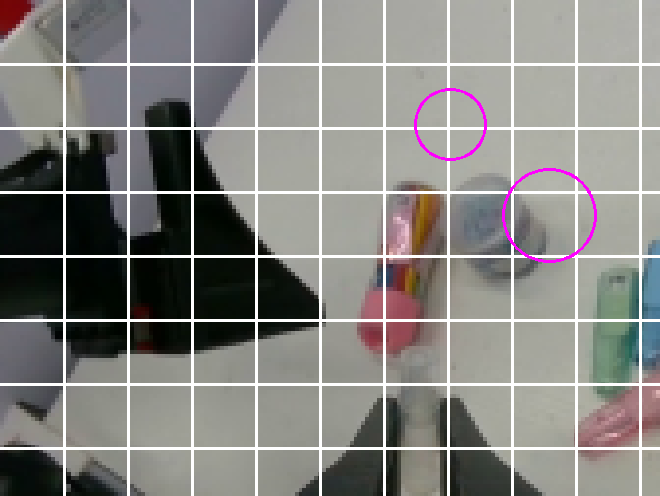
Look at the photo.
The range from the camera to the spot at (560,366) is 44 cm.
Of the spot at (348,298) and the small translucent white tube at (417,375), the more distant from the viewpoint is the spot at (348,298).
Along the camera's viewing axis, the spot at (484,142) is 59 cm out.
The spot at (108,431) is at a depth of 72 cm.
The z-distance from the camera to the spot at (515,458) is 43 cm.
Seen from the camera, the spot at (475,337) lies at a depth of 50 cm.
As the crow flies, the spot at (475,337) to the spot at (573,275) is 8 cm.
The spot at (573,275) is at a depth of 47 cm.
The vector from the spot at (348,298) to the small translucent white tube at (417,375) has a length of 45 cm.
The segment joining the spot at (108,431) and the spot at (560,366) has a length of 47 cm.
